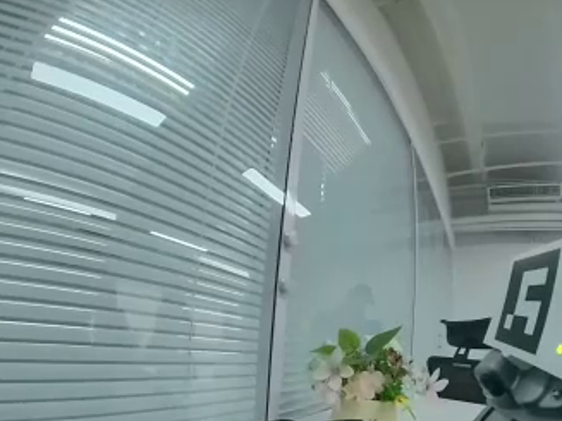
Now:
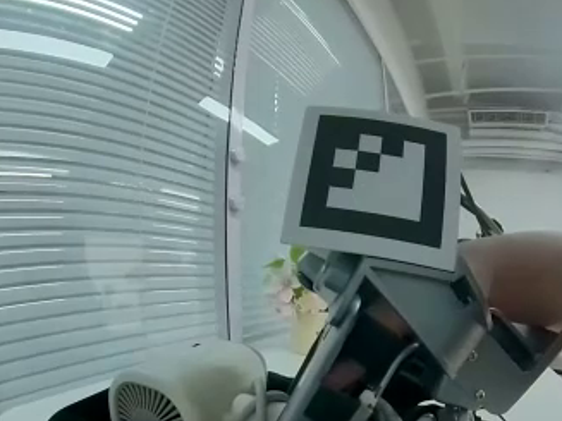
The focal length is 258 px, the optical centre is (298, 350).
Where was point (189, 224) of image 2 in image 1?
[235, 299]
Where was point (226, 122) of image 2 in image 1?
[279, 205]
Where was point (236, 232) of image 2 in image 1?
[283, 313]
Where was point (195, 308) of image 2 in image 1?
[236, 384]
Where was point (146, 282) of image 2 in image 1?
[191, 355]
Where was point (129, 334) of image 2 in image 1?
[168, 406]
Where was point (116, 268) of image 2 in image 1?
[163, 339]
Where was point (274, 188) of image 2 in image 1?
[318, 268]
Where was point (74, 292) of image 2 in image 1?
[118, 359]
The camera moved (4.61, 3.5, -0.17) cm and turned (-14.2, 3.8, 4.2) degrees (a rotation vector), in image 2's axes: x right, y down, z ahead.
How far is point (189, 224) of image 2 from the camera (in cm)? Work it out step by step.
Same point in image 1: (235, 299)
Lens distortion: too large to triangulate
Estimated depth ≈ 41.5 cm
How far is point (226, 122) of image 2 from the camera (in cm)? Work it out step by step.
Same point in image 1: (279, 205)
Lens distortion: too large to triangulate
Estimated depth ≈ 39.8 cm
